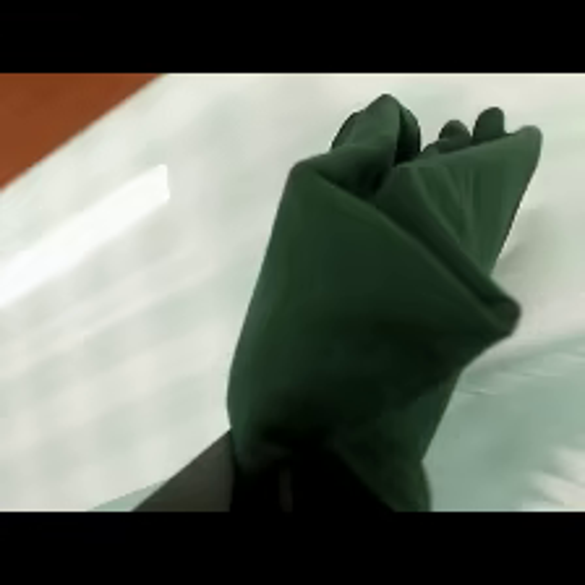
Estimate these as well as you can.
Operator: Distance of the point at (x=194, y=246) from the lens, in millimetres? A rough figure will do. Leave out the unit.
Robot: 555
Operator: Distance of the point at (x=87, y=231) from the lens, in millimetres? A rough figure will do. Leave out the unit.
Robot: 621
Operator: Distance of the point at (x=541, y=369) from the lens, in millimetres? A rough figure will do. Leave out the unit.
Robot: 393
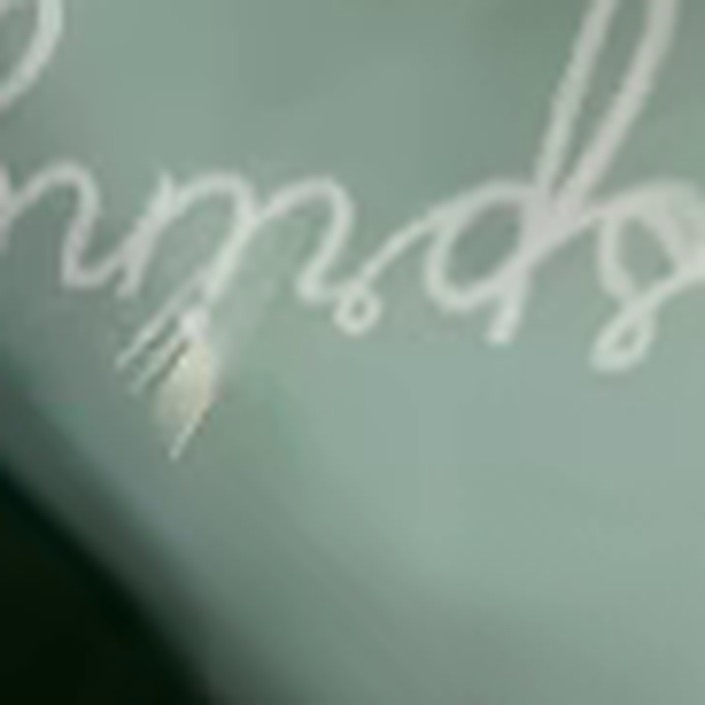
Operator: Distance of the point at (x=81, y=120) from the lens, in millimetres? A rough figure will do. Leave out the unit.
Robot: 211
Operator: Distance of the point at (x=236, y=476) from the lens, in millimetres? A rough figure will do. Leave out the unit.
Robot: 233
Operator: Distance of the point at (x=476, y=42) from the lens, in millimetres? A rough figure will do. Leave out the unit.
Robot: 184
